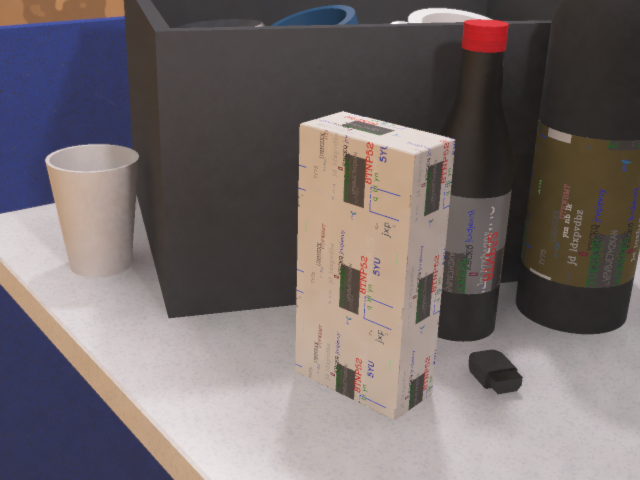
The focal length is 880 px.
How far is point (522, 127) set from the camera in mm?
701

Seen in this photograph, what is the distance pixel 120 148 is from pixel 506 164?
336 mm

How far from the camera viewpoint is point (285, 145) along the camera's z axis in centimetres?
65.2

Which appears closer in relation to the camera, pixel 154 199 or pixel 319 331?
pixel 319 331

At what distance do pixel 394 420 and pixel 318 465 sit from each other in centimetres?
6.8

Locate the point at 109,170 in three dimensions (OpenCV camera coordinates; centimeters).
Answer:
(-16.8, -5.5, 70.1)

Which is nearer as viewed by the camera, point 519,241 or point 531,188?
point 531,188

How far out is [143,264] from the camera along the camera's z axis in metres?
0.770

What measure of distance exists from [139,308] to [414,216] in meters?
0.278

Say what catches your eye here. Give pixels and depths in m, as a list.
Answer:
- cup (95, 206): 0.711 m
- plug (494, 371): 0.597 m

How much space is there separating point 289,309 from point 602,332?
244 mm

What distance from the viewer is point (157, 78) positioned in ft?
1.992

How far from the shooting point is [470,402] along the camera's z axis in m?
0.586

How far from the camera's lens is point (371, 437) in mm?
548

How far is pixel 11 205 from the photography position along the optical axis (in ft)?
3.633

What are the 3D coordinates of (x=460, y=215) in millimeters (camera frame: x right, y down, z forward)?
(99, -17, 622)

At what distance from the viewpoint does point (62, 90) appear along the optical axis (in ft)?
3.598

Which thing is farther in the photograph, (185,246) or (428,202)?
(185,246)
